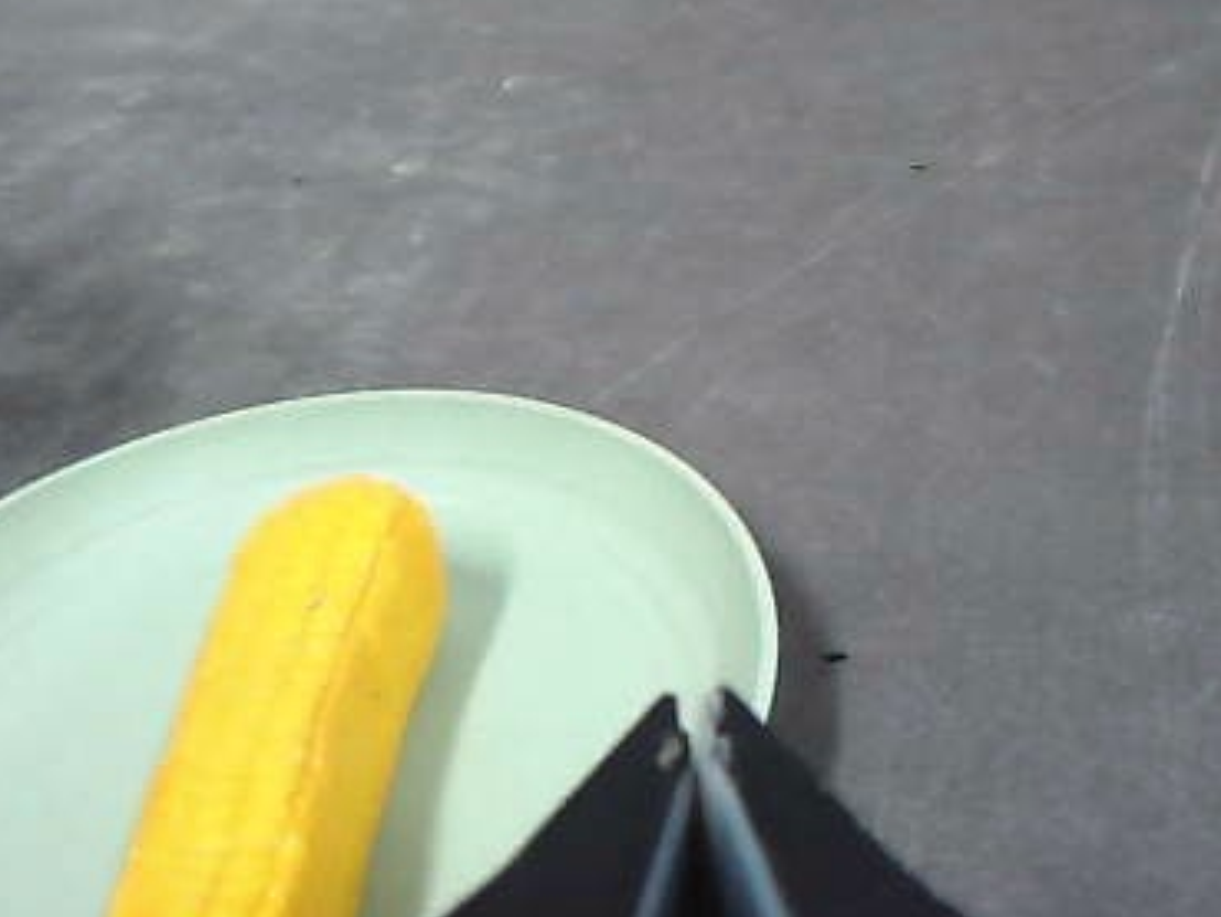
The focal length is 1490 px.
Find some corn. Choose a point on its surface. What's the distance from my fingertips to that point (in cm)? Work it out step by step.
Where the fingertips would meet: at (696, 730), depth ~ 13.4 cm
Corn: at (249, 859), depth ~ 23.5 cm
Ahead = object depth - fingertip depth = 23.5 - 13.4 = 10.1 cm
Right of the fingertips ~ -7.0 cm
Down from the fingertips ~ 4.0 cm
Straight-line distance = sqrt(ahead**2 + right**2 + down**2) = sqrt(10.1**2 + (-7.0)**2 + 4.0**2) = 12.9 cm
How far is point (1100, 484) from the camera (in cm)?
35.3
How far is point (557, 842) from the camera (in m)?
0.10
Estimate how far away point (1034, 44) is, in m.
0.59
